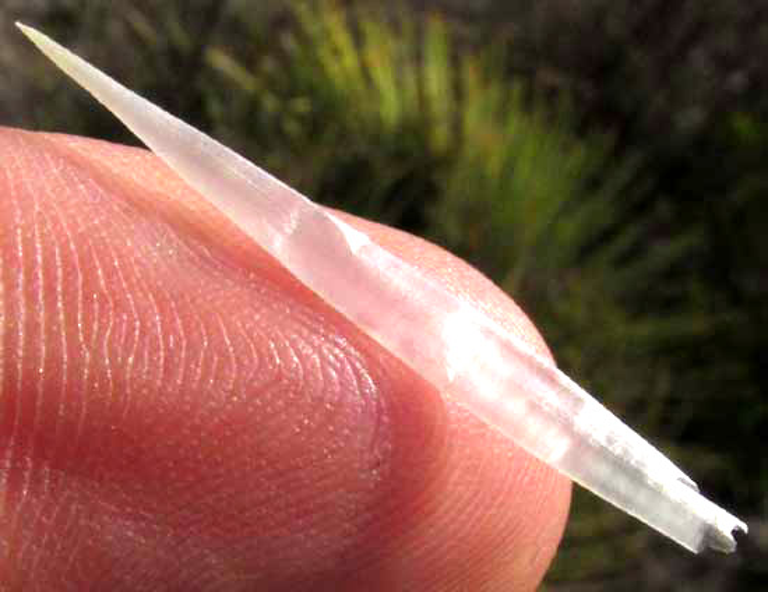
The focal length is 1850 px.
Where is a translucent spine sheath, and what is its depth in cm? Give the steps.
Position in the image: (426, 326)
Opposite edges: (24, 30), (733, 549)
Size in the image = √((733 − 24)² + (549 − 30)²) = 879 px
Real size ≈ 2.6 cm
Depth = focal length × real size ÷ size in the image = 1850 × 2.6 ÷ 879 = 5.5 cm
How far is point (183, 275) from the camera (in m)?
0.06
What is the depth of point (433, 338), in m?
0.06
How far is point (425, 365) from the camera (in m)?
0.06
